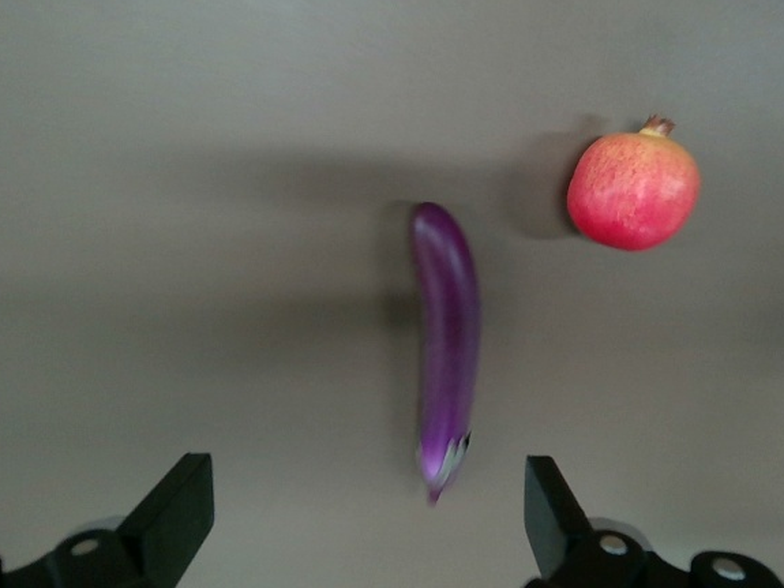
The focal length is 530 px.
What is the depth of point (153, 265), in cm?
34.6
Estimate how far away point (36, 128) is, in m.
0.31
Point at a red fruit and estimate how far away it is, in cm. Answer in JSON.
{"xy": [634, 187], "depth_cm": 31.7}
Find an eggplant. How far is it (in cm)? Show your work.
Pixel: (445, 339)
Opposite edges: (421, 353), (477, 351)
Span in the image = √((477 - 421)² + (353 - 351)²) = 56 px
Physical span ≈ 4.0 cm
Depth = focal length · physical span / span in the image = 530 · 4.0 / 56 = 37.9 cm
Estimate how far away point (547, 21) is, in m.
0.33
